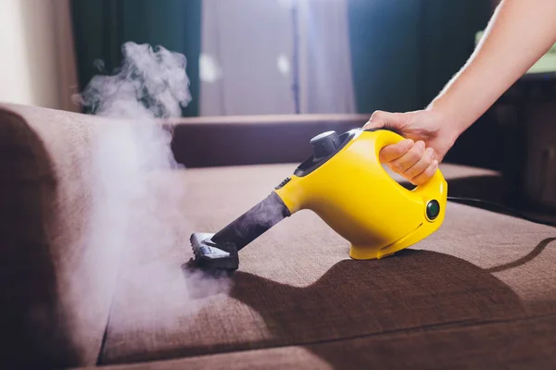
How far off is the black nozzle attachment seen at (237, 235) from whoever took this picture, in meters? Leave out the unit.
1.065
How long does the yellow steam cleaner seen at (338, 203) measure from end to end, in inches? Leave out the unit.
15.2
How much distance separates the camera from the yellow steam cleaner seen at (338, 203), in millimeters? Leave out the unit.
1054
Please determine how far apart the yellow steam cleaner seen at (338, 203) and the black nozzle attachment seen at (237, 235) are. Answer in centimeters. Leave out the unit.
15.8
